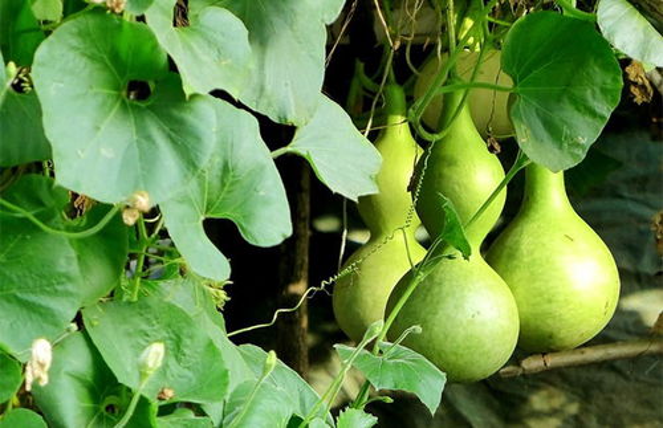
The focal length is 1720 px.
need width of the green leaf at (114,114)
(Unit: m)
Approx. 0.179 m

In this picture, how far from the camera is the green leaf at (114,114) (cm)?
Approx. 155.7 cm

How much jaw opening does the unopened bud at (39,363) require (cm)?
Approx. 1.8 cm

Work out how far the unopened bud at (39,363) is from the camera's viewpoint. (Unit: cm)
Approx. 148.0 cm

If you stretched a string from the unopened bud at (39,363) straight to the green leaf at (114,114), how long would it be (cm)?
Approx. 23.9 cm

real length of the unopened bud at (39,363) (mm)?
Approx. 45 mm

